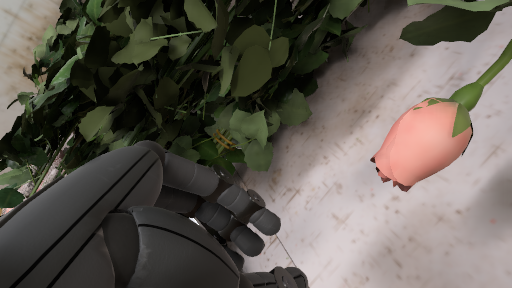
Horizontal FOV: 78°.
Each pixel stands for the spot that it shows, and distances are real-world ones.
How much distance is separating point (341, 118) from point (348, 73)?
0.178ft

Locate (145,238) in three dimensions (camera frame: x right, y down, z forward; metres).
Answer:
(-0.026, 0.022, 0.074)

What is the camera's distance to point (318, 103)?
348 mm

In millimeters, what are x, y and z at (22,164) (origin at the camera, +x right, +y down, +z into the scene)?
(-316, 28, 431)

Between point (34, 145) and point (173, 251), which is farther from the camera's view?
point (34, 145)

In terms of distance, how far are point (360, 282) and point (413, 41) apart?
169 mm

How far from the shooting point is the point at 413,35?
15.1cm

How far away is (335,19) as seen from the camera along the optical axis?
0.292 m

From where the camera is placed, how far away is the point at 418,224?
8.65 inches

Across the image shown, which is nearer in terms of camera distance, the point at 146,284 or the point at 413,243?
the point at 146,284

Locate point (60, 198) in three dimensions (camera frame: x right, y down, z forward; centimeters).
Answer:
(-4.5, 1.2, 7.3)

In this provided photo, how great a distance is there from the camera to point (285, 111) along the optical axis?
333 millimetres

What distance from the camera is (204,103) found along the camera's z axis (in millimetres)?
365

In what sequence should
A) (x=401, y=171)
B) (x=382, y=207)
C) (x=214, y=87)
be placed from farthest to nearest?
1. (x=214, y=87)
2. (x=382, y=207)
3. (x=401, y=171)

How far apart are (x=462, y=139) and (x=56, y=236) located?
14.2 centimetres

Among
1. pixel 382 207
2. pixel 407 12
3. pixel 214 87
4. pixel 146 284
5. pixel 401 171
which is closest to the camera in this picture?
pixel 146 284

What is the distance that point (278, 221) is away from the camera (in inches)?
6.15

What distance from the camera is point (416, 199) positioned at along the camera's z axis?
8.98 inches

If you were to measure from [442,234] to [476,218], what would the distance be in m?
0.022

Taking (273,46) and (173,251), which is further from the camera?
(273,46)

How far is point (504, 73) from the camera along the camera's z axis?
0.221 meters

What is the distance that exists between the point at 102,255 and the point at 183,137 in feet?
0.897
